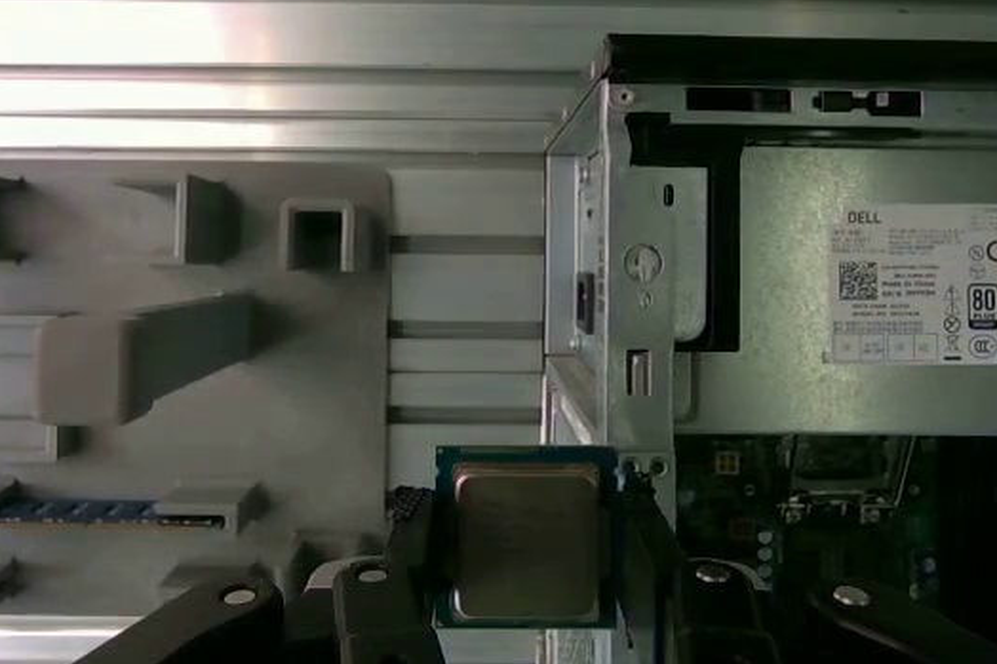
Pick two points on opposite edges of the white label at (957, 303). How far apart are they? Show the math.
Physical size ≈ 4.3 cm
Edge pixels: (957, 204), (957, 364)
Apparent size = 364 - 204 = 160 px
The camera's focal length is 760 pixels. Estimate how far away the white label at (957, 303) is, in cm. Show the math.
Distance from the camera = focal length × physical size / apparent size = 760 × 4.3 / 160 = 20.4 cm
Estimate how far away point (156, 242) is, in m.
0.348
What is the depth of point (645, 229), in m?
0.185
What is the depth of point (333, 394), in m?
0.347
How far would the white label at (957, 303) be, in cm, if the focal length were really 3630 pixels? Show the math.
Distance from the camera = focal length × physical size / apparent size = 3630 × 4.3 / 160 = 97.6 cm
